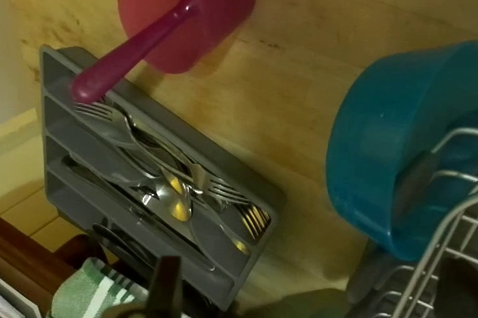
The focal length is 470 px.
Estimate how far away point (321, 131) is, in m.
0.409
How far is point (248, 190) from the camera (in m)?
0.453
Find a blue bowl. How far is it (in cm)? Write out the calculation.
Pixel: (422, 91)
Edge pixels: (378, 244), (429, 50)
Size in the image = √((429 - 378)² + (244 - 50)²) = 201 px
True size ≈ 10.2 cm
Distance = focal length · true size / size in the image = 470 · 10.2 / 201 = 23.9 cm
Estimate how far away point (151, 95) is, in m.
0.513
